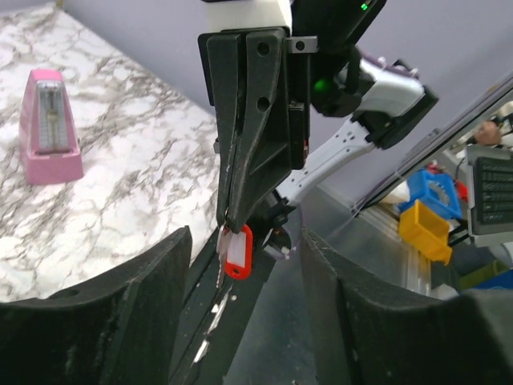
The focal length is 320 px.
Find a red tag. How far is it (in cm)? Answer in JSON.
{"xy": [237, 268], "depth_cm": 22.1}
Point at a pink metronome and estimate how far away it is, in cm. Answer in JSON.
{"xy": [50, 156], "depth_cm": 53.6}
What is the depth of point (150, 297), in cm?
9.3
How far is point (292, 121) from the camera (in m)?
0.223
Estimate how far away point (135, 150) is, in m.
0.706
